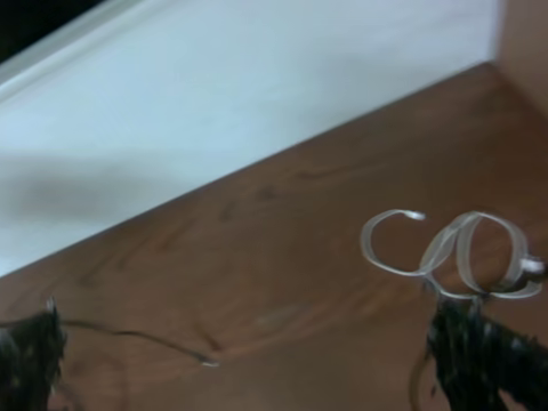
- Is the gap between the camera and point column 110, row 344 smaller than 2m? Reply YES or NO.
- YES
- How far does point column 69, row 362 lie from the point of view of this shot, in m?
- 0.659m
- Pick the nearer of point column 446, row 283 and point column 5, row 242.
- point column 446, row 283
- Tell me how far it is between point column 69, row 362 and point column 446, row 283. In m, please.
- 0.664m
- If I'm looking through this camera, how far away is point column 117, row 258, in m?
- 0.747m
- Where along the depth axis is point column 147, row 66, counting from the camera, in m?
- 0.527m
